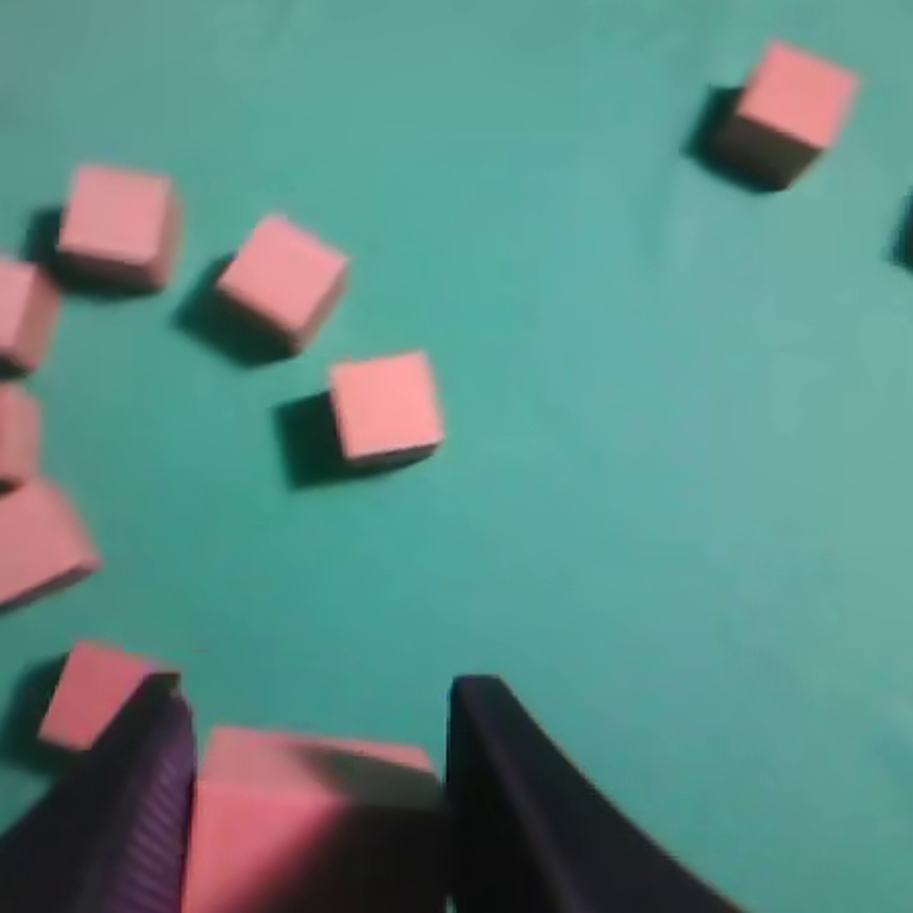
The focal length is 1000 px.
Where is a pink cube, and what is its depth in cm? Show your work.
Position in the image: (314, 848)
Edge pixels: (191, 850), (445, 873)
Size in pixels = √((445 − 191)² + (873 − 850)²) = 255 px
True size ≈ 2.7 cm
Depth = focal length × true size / size in pixels = 1000 × 2.7 / 255 = 10.6 cm
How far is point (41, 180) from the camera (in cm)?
36.0
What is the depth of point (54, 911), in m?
0.071
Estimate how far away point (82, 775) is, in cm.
9.1
